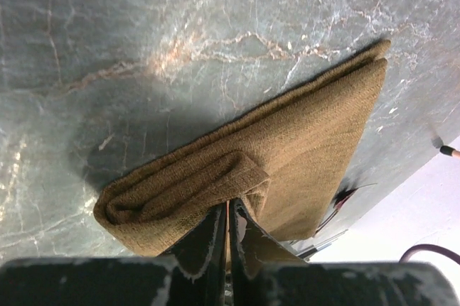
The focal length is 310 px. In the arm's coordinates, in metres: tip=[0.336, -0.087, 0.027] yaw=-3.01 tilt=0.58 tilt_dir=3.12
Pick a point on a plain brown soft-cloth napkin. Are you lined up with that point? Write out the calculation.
Plain brown soft-cloth napkin: pixel (271, 160)
Where the gripper would land: (205, 169)
Error right in the image: about 0.031 m
Error up in the image: about 0.002 m
Image right, in the arm's axes = (cos(yaw), sin(yaw)) = (cos(-3.01), sin(-3.01)) = (-0.991, -0.131)
Image up, in the arm's axes = (-sin(yaw), cos(yaw)) = (0.131, -0.991)
Move = error right * image right + error up * image up = 0.031 * (-0.991, -0.131) + 0.002 * (0.131, -0.991) = (-0.030, -0.006) m
Target = tip + move = (0.336, -0.087) + (-0.030, -0.006) = (0.306, -0.093) m
Distance to move = sqrt((-0.030)^2 + (-0.006)^2) = 0.031 m
Lined up (within 0.02 m)? 0.031 >= 0.02, so no
